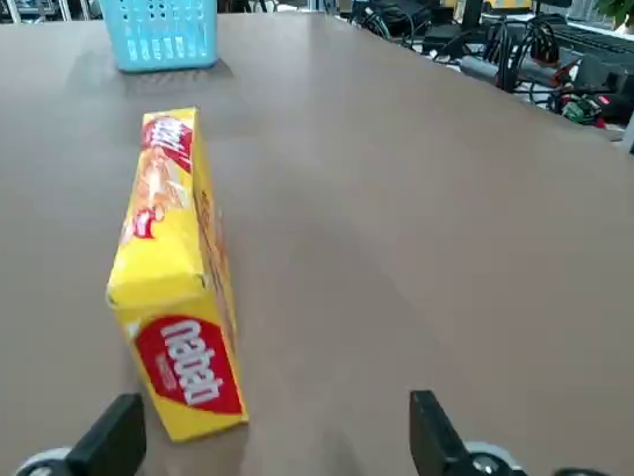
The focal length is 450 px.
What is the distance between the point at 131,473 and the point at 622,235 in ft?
1.26

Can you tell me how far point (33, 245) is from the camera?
0.33m

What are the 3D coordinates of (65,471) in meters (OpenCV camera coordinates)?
(-0.054, 0.050, 0.095)

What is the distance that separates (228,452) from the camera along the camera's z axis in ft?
0.67

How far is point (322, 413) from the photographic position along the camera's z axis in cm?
22.0

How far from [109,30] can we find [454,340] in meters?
0.71

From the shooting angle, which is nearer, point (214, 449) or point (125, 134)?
point (214, 449)

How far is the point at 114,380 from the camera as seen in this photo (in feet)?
0.76

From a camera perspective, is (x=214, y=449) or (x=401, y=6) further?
(x=401, y=6)

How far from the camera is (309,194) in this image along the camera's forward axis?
1.334 feet

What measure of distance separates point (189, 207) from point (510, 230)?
26.8 cm

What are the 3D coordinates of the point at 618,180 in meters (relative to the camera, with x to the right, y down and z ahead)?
(0.294, -0.056, 0.443)

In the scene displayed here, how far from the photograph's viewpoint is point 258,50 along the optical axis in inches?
36.36

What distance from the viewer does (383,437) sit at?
21.0 centimetres

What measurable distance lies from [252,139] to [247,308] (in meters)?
0.28

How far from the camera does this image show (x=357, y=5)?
1.25 metres

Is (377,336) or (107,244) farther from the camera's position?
(107,244)

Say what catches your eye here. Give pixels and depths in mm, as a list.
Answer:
- box (174,269): 160 mm
